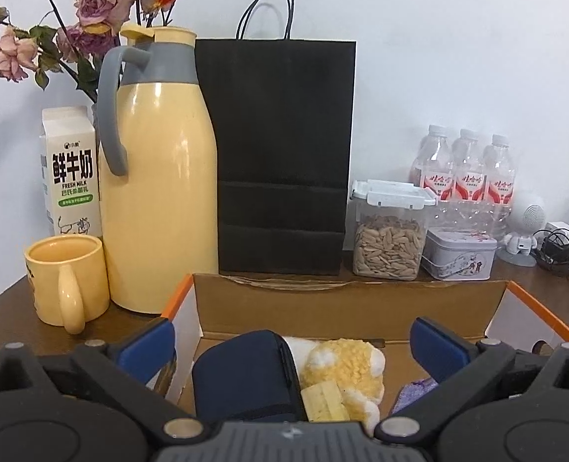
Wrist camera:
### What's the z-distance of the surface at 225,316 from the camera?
35 cm.

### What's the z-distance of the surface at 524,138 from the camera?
58 cm.

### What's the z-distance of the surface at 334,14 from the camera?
53 cm.

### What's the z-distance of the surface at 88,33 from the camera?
34 cm.

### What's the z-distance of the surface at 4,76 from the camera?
33 cm.

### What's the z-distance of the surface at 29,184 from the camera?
61 cm.

